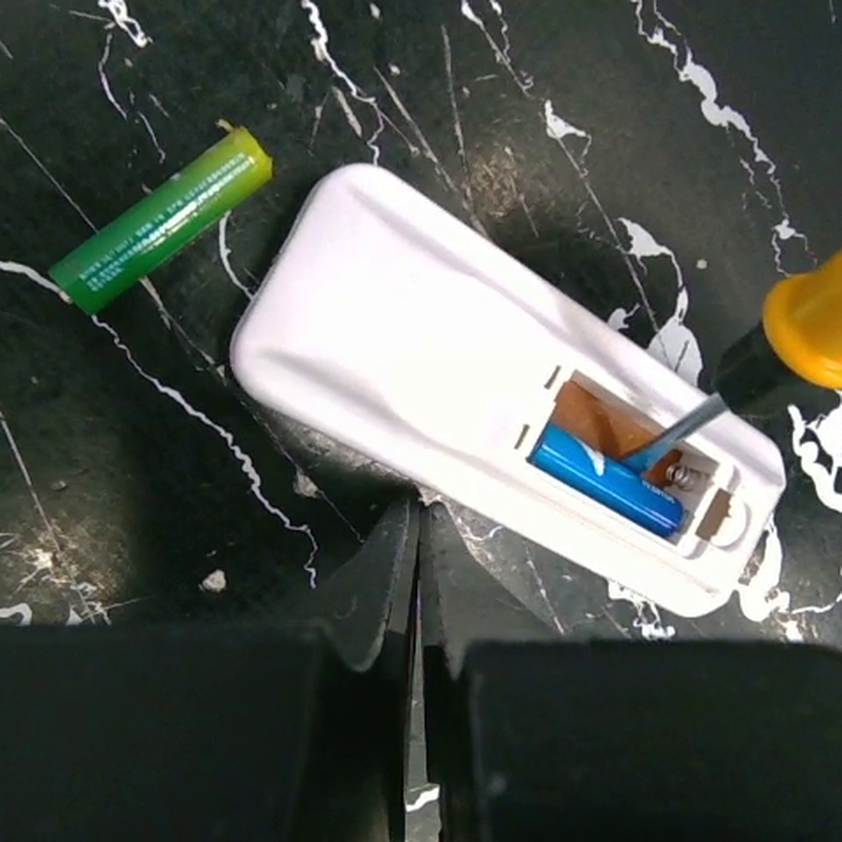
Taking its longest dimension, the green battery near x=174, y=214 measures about 4.2 cm.
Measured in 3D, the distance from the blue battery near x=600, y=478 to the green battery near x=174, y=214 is 9.7 cm.
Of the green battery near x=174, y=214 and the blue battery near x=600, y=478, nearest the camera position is the green battery.
